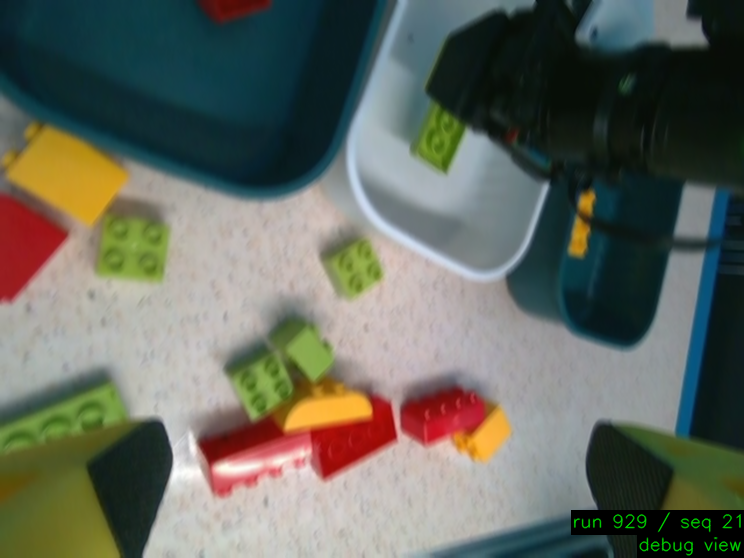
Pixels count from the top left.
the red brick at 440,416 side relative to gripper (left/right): right
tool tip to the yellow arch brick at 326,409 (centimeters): 20.3
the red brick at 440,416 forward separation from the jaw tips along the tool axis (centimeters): 19.3
